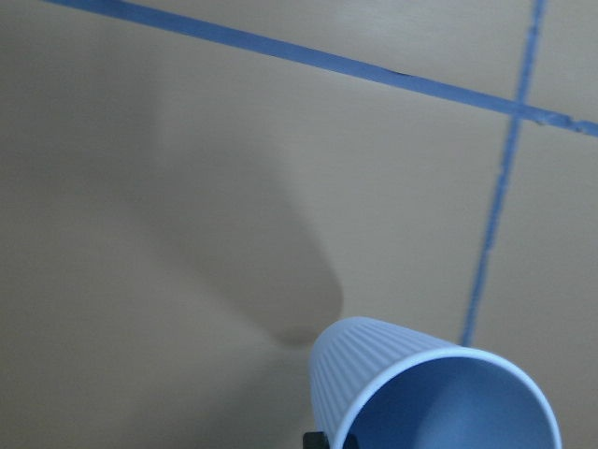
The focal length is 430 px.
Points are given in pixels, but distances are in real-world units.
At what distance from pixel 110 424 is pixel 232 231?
0.131 m

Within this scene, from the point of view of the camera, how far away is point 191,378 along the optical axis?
258 millimetres

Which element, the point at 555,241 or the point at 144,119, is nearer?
the point at 144,119

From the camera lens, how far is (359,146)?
0.273m

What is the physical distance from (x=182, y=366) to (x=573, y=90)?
1.054 feet

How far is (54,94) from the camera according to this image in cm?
23.3

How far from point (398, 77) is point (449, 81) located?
3.7cm

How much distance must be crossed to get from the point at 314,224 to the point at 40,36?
0.182m

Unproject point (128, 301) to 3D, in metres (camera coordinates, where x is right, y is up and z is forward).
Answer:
(-0.098, -0.043, 0.248)

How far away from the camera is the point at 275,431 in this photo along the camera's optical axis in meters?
0.272

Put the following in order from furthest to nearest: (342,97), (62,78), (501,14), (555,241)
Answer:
(555,241)
(501,14)
(342,97)
(62,78)

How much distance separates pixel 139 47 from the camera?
24.1 cm

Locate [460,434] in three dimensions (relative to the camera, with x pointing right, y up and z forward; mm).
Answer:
(75, -97, 203)

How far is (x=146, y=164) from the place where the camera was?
246 mm

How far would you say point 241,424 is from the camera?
0.267 meters

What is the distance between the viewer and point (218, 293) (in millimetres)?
259

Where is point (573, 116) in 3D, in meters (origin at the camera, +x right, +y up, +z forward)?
(0.194, 0.078, 0.307)

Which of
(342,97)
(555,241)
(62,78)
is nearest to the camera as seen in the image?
(62,78)

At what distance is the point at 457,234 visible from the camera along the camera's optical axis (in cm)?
29.2

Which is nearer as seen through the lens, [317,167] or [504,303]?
[317,167]

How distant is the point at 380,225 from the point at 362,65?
0.331 feet

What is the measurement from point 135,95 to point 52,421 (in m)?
0.188

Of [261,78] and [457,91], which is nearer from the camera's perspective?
[261,78]
